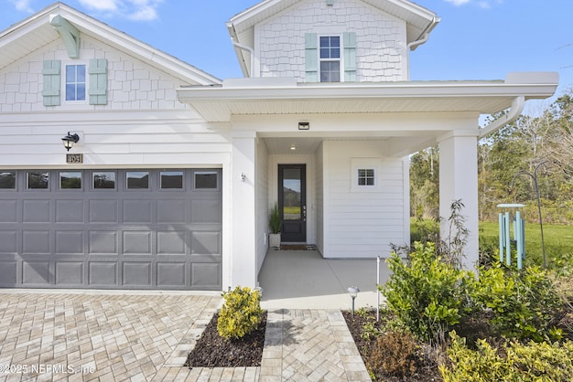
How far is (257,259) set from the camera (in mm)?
4766

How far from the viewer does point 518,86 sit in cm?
336

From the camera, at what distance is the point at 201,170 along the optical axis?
464cm

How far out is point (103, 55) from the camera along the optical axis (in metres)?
4.50

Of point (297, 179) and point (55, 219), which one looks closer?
point (55, 219)

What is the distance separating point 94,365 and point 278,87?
3.89 m

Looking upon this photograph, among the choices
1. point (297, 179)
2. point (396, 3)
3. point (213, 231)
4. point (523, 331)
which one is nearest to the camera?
point (523, 331)

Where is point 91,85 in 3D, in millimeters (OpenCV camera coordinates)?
(-3461, -1873, 4468)

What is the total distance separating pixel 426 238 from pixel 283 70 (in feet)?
15.7

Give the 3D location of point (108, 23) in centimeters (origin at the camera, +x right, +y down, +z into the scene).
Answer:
(-306, -288, 433)

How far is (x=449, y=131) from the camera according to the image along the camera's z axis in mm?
4059

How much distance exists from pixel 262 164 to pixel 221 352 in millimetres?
4249

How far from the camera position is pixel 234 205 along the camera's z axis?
419 centimetres

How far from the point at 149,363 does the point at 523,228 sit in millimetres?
4965

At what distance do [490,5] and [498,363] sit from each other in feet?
27.1

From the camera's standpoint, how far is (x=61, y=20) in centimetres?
419

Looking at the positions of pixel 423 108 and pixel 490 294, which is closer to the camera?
pixel 490 294

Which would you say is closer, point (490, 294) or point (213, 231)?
point (490, 294)

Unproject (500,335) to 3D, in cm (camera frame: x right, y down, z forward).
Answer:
(236, 160, 277)

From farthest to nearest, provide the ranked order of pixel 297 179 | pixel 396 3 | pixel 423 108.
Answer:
pixel 297 179 > pixel 396 3 > pixel 423 108

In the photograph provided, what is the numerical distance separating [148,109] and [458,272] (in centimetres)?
527

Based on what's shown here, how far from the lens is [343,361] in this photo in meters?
2.61

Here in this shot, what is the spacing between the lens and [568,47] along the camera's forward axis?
2.54 metres
